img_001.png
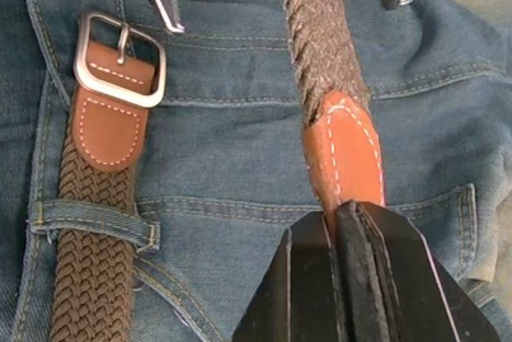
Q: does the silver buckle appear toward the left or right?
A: left
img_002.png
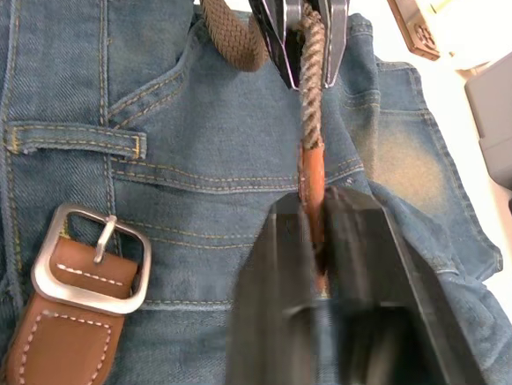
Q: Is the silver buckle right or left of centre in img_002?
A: left
